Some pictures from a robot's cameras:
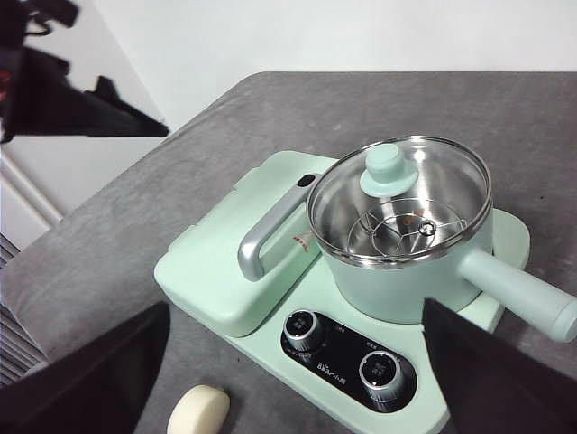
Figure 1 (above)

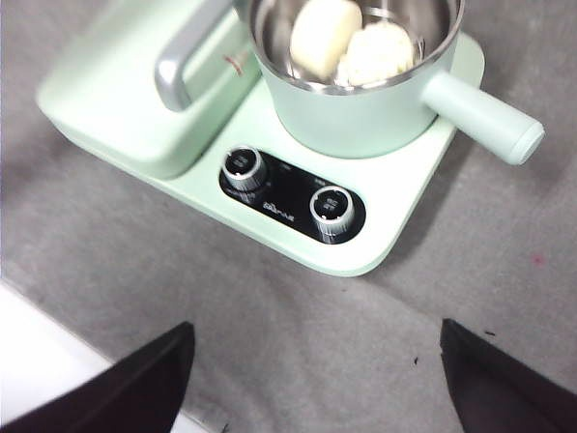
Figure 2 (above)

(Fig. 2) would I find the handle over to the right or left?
right

